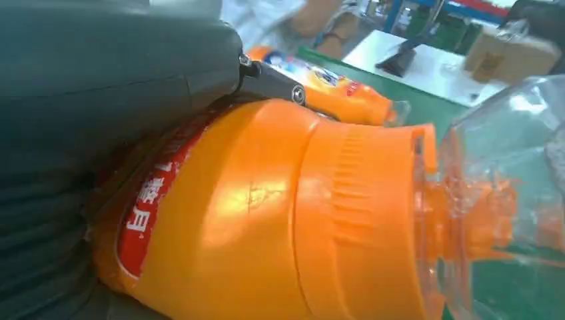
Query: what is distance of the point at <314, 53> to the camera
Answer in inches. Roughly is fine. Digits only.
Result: 32
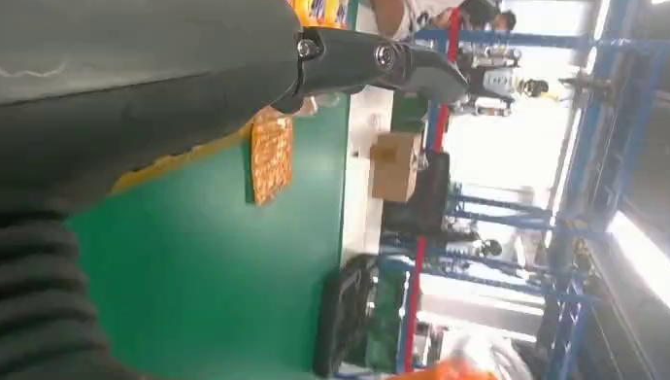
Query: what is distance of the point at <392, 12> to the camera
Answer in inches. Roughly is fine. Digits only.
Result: 41
